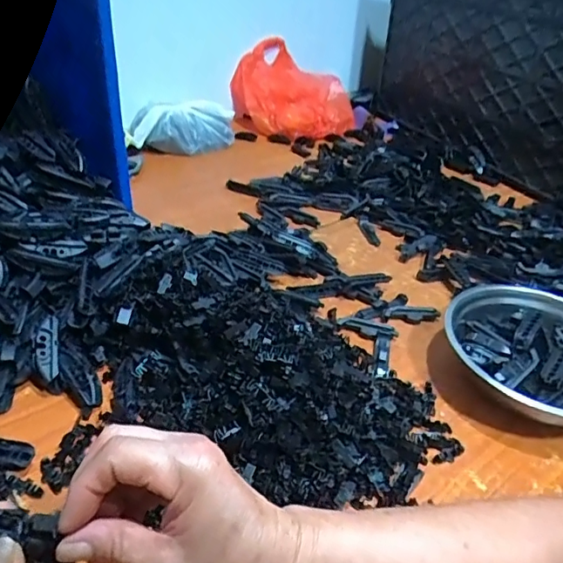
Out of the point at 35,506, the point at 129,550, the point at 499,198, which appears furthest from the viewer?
the point at 499,198

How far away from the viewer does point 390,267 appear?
761mm

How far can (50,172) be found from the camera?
590 millimetres

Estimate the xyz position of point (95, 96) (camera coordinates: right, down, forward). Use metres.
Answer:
(-0.216, -0.215, 0.593)

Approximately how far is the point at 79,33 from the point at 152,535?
1.730 feet

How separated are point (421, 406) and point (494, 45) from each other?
85.3cm

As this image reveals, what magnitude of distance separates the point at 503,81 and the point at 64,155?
0.909 metres

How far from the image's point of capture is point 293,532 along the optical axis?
0.277 metres

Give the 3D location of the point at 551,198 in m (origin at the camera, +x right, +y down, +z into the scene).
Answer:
(0.523, -0.161, 0.989)

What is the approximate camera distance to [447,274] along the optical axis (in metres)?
0.729

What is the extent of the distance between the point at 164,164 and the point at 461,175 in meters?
0.623

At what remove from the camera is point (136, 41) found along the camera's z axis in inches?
64.51

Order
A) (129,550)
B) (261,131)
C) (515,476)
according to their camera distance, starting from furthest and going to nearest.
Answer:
(261,131) > (515,476) > (129,550)

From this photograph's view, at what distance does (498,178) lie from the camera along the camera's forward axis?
108.0 cm

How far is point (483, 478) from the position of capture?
47.0 cm

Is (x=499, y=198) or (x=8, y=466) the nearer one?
(x=8, y=466)

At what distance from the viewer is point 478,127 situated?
1123mm

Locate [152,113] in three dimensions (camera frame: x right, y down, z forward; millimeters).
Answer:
(-265, -343, 1044)

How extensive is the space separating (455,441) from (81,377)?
0.369 meters

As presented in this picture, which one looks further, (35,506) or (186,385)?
(186,385)

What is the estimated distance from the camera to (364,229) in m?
0.841

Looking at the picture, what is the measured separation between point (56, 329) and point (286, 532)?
35.2 cm

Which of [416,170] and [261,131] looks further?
[261,131]
